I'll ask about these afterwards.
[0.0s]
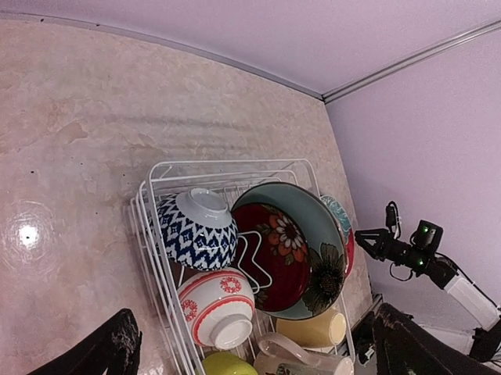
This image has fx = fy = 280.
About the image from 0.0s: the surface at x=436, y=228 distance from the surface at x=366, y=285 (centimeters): 31.3
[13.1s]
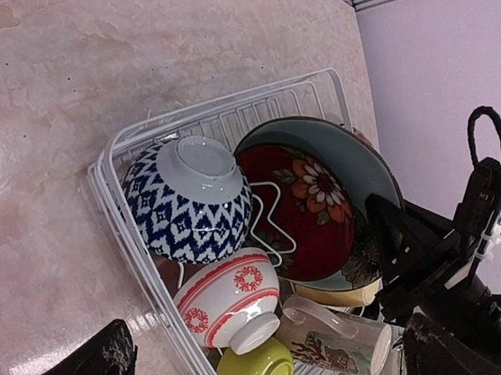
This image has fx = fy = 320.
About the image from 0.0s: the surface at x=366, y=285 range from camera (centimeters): 78.7
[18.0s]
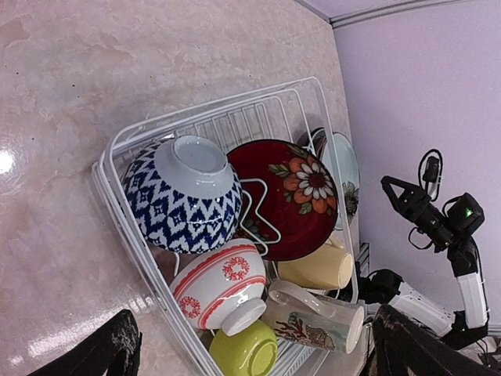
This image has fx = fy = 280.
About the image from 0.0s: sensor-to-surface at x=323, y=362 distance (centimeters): 31.6
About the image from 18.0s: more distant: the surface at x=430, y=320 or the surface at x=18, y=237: surface at x=430, y=320
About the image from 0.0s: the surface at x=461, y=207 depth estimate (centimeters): 67.1
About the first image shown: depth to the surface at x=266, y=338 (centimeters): 35.5
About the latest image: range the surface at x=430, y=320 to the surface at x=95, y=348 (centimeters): 74.9
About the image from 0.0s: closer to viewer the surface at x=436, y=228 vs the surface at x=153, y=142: surface at x=153, y=142
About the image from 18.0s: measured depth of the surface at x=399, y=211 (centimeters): 51.1
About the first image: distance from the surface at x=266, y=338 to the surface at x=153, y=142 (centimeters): 33.3
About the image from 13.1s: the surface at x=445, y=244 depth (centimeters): 20.5
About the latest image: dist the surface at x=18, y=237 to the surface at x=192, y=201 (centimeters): 16.9
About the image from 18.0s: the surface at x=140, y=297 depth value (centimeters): 27.6
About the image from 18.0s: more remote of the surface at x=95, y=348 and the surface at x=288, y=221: surface at x=288, y=221
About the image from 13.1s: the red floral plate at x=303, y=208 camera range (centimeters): 30.6
